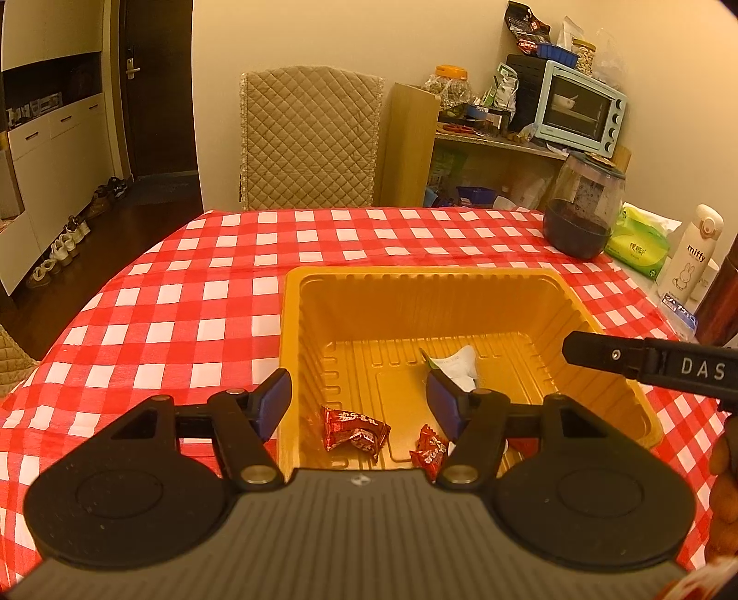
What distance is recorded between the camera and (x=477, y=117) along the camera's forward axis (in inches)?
38.40

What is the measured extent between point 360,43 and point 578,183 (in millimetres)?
963

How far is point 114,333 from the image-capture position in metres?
0.288

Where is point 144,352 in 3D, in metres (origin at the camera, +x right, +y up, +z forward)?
(-0.205, -0.058, 0.277)

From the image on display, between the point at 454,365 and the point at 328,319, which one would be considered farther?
the point at 328,319

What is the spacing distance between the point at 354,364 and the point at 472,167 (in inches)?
51.14

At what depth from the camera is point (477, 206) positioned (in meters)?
1.176

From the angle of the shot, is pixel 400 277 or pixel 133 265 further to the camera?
pixel 133 265

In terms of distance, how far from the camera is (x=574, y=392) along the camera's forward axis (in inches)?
10.36

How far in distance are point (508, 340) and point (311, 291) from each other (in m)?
0.207

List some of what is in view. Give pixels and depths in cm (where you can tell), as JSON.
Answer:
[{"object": "white Miffy bottle", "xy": [689, 254]}, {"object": "white-and-green snack packet", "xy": [456, 367], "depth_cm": 27.6}, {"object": "quilted chair", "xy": [309, 137], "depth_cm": 97.2}, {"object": "yellow plastic tray", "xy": [591, 325]}, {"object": "toaster oven", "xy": [580, 108], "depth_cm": 96.0}, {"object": "green tissue pack", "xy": [638, 245], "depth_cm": 48.4}]

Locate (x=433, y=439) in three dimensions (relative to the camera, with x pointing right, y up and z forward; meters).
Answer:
(0.053, -0.107, 0.229)

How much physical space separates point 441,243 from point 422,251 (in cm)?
4.9

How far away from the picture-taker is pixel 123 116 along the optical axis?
7.002ft

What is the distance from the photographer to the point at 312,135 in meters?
0.970

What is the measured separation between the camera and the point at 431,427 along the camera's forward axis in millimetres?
251

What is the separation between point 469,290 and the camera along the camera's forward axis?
0.312 m

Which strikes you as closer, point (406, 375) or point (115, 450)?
point (115, 450)
